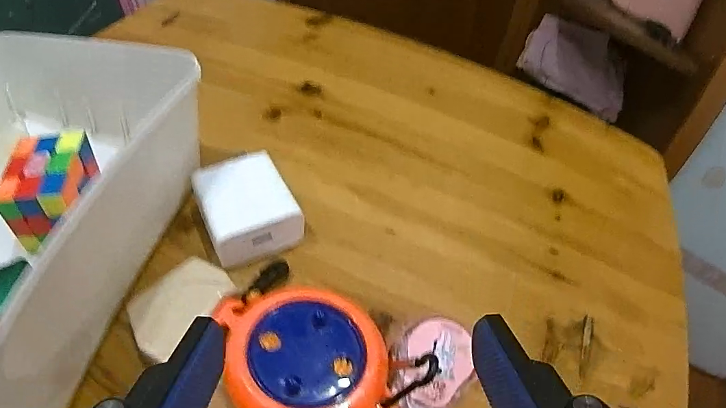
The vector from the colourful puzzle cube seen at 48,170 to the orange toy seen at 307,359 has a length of 7.1 inches.
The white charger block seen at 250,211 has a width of 2.1 inches.
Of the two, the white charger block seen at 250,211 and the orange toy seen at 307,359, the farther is the white charger block.
